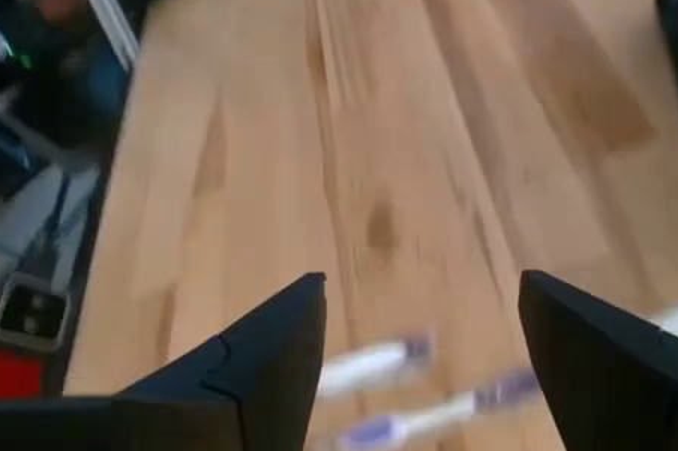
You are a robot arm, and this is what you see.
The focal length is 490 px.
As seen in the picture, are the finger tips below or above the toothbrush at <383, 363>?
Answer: Above.
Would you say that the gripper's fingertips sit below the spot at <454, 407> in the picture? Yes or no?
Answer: No.
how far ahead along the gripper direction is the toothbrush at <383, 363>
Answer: 9.5 centimeters.
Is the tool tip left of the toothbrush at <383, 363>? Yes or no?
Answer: No.
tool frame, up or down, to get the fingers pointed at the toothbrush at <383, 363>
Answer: Down.
